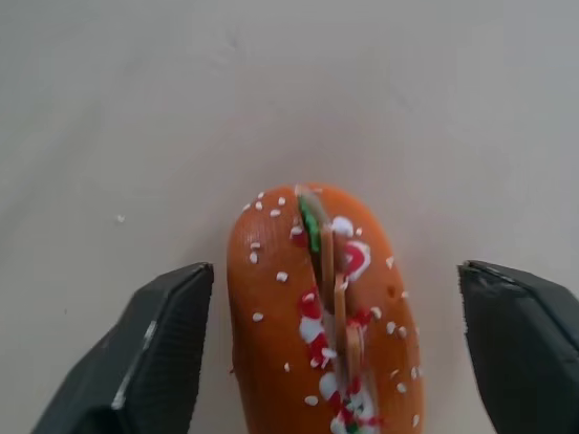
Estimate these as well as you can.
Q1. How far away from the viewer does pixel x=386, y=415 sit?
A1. Its depth is about 8.9cm.

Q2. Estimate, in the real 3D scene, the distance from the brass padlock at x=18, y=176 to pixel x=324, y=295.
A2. This image doesn't seem to have a brass padlock in it.

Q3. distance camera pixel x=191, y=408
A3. Around 8.2cm.

